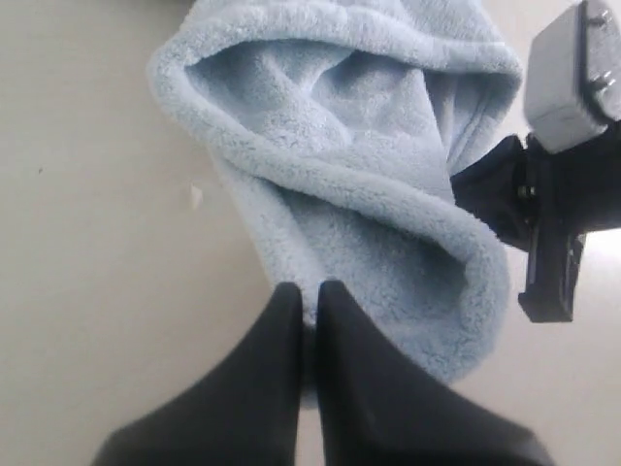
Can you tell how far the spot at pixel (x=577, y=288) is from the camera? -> 36.5 centimetres
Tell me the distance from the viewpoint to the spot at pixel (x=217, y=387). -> 6.9 centimetres
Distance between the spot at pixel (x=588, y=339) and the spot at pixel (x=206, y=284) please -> 28.1 centimetres
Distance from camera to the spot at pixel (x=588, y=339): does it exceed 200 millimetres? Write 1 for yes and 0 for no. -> 1
